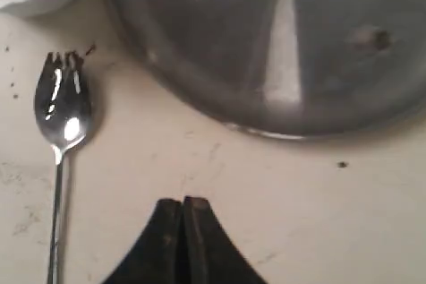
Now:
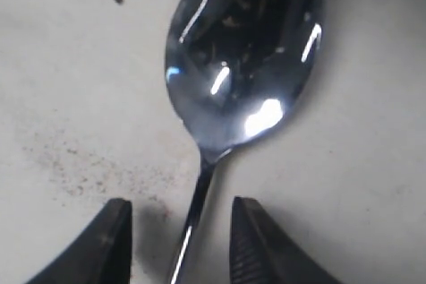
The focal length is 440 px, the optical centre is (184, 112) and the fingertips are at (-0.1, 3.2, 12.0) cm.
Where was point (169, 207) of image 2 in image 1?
[50, 182]
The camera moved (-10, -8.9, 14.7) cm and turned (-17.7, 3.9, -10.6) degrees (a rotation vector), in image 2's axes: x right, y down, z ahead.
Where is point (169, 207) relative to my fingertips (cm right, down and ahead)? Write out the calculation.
Same point in image 1: (50, 182)
Lens distortion: small
Without the rotation = (50, 182) rotated by (17.7, -3.9, 10.6) degrees = (17, 16)
Disparity in y = 16 - 207 = -191 px
Pixels from centre = 16 - 112 = -96 px
Depth = (focal length * move down - pixels from centre * move ahead) / disparity = (440 * (-8.9) - (-96) * 14.7) / (-191) = (-3916 - (-1411.2)) / (-191) = -2504.8 / (-191) = 13.1 cm
Right of the camera = (x - centre x) * depth / focal length = (169 - 184) * 13.1 / 440 = -0.4 cm
Down from the camera = (y - centre y) * depth / focal length = (207 - 112) * 13.1 / 440 = 2.8 cm
Offset = (right, down, depth) - fingertips = (-0.4, 2.8, 13.1) - (-0.1, 3.2, 12.0) = (-0.3, -0.4, 1.1) cm
Would closing now pinch that exact spot? maybe
